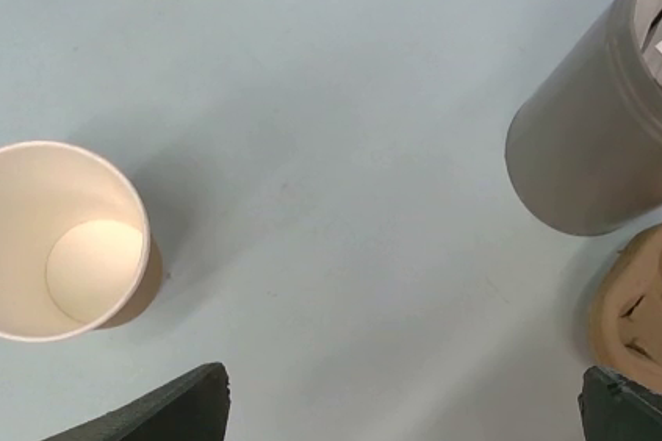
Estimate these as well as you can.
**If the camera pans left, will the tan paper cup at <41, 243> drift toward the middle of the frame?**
yes

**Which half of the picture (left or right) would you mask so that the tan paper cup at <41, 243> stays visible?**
right

